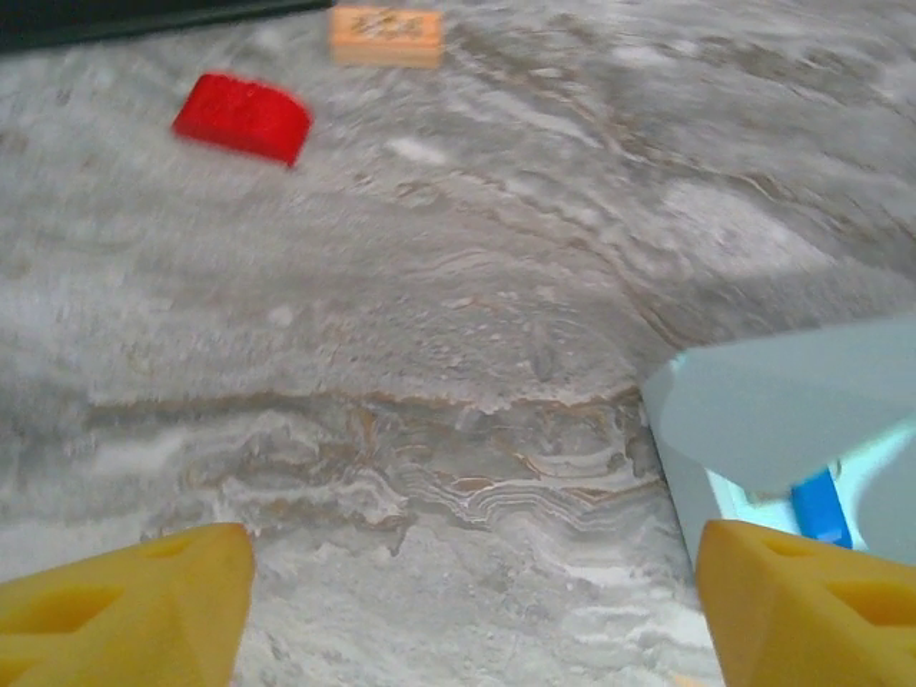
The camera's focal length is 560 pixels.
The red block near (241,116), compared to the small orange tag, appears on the left side in the image.
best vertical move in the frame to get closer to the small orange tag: up
